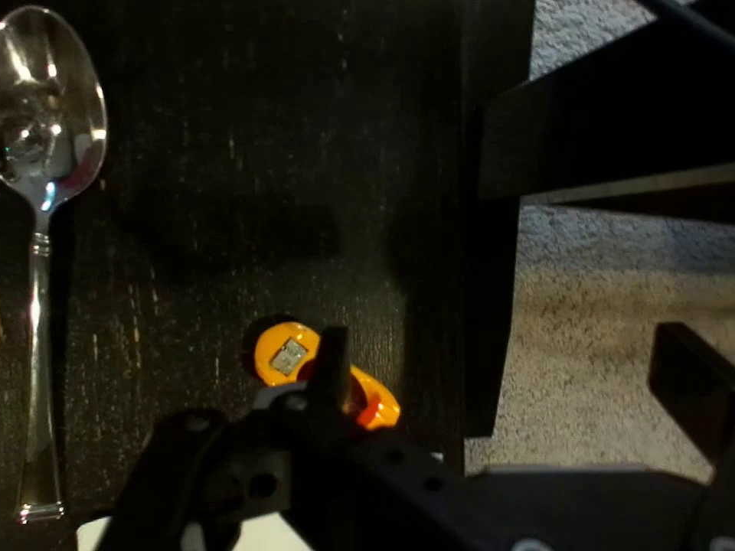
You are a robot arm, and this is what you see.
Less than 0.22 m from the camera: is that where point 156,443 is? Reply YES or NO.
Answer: YES
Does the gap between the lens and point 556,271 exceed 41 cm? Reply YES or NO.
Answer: YES
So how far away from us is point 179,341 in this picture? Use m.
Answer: I'd say 0.245 m.
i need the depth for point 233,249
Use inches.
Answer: The camera is 9.8 in from point 233,249.
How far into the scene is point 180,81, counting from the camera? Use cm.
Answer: Point 180,81 sits about 23.9 cm away.
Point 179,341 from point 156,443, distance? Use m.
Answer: ~0.147 m
